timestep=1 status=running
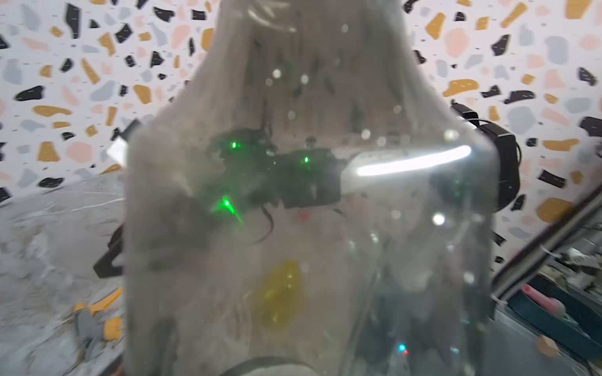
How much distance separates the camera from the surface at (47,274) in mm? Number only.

457

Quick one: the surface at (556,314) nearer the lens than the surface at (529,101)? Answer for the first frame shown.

no

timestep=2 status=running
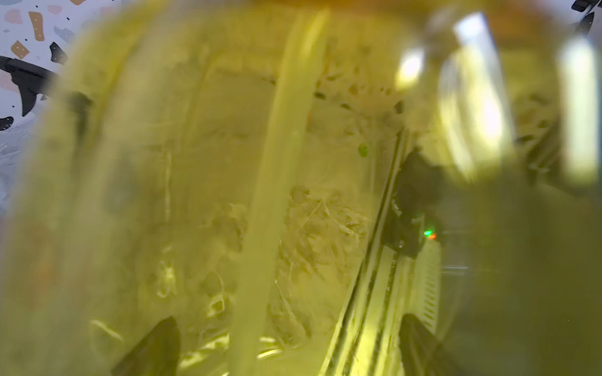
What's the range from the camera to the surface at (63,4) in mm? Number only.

515

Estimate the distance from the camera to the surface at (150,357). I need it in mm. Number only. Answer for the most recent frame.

77

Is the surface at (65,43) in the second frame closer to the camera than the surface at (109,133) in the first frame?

yes

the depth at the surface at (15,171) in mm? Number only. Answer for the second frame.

426

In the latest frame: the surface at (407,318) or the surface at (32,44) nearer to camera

surface at (407,318)

